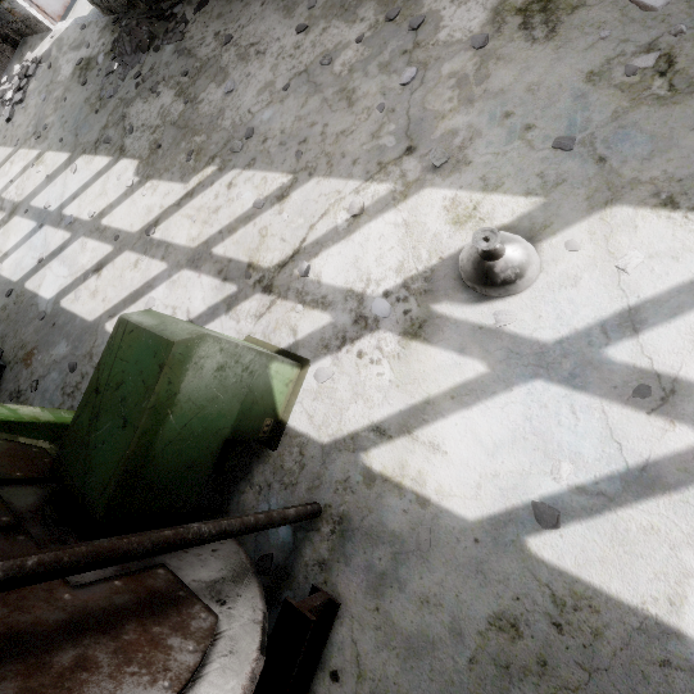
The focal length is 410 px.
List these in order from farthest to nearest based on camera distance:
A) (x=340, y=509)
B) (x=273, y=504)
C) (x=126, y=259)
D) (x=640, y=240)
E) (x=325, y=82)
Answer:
(x=126, y=259) → (x=325, y=82) → (x=273, y=504) → (x=340, y=509) → (x=640, y=240)

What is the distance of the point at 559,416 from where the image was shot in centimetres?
267

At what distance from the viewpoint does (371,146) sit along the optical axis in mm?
3995

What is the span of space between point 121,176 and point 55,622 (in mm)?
6069

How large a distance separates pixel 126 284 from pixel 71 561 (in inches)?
175

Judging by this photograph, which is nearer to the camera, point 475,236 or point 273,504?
point 475,236

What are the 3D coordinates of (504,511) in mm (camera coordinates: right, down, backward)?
(1052, 1078, -2717)

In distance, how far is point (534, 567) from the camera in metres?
2.57

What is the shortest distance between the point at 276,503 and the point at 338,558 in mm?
713

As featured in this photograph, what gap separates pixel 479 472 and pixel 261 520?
150 cm

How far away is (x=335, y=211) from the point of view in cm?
403

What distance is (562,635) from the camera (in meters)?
2.43

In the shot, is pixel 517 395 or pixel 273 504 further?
pixel 273 504

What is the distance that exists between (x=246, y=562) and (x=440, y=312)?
242 centimetres

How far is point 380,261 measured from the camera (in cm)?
364

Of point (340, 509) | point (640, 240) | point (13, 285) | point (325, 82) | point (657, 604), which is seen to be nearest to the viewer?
point (657, 604)

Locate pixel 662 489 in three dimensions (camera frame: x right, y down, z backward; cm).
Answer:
(184, 82, -233)

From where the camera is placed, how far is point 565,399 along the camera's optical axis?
2676mm

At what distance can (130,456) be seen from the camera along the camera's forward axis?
105 inches

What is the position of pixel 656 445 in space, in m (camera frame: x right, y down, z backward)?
(1.85, 0.58, -2.39)

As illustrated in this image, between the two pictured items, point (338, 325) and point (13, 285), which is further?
point (13, 285)

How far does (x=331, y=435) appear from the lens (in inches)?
137

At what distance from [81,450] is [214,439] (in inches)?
33.3
